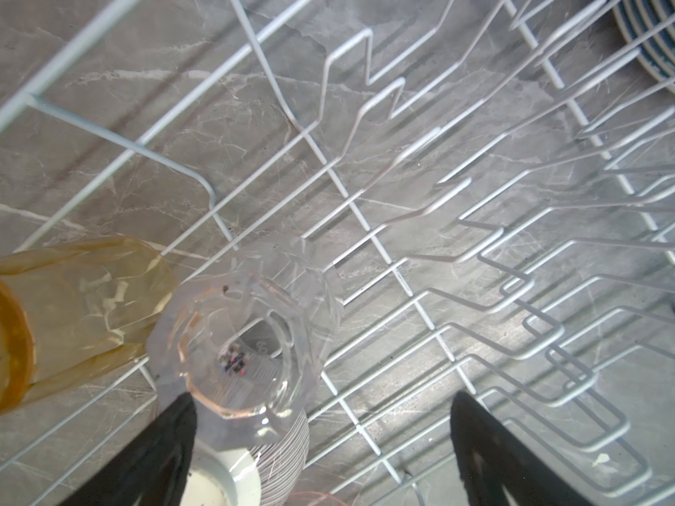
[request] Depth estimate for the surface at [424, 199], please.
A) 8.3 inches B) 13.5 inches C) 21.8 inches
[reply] A
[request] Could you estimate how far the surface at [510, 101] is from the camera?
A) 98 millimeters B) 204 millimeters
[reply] B
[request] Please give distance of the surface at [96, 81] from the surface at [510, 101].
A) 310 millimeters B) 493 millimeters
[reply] A
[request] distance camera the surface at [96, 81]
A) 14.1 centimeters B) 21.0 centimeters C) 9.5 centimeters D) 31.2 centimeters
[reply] B
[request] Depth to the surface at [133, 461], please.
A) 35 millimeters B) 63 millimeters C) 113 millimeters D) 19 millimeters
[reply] B
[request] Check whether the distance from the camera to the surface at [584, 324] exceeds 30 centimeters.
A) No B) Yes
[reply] A
